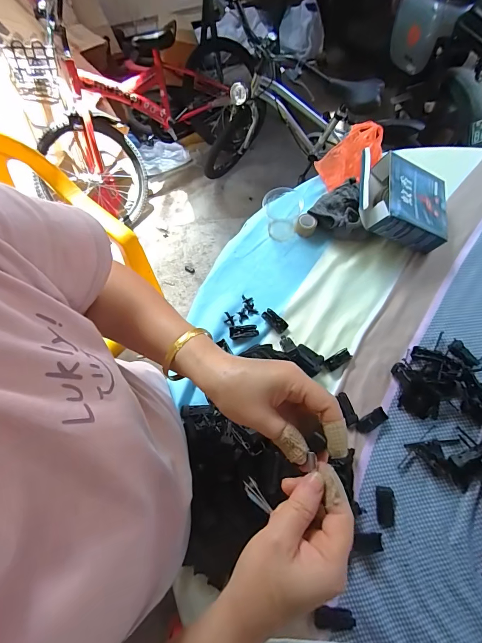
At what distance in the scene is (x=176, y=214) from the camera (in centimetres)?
178.4

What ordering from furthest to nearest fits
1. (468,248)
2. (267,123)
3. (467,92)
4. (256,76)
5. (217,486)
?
(267,123), (467,92), (256,76), (468,248), (217,486)

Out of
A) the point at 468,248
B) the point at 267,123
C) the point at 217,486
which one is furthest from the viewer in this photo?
the point at 267,123

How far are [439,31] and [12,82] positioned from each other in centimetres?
199.7

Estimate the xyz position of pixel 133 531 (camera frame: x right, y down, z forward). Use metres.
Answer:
(-0.070, 0.135, 0.210)

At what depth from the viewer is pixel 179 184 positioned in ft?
6.074

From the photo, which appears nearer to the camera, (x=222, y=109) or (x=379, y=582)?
(x=379, y=582)

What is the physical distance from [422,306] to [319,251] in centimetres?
20.6

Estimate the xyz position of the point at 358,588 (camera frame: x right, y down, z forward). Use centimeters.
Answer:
(15.3, 34.6, 42.3)

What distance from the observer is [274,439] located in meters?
0.256

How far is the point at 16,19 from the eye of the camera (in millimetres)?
1399

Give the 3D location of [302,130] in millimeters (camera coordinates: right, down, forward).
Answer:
(292, -906, 1549)

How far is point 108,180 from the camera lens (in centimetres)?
161.1

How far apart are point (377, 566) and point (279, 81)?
160.1 centimetres

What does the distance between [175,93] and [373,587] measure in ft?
8.142

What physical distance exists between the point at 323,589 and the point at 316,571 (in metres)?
0.010

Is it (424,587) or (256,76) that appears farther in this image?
(256,76)

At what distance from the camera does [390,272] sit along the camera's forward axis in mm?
600

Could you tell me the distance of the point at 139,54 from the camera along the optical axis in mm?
2110

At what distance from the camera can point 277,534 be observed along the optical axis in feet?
0.717

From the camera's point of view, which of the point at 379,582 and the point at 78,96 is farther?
the point at 78,96

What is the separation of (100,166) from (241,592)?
1.727 metres

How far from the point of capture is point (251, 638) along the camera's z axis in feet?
0.660
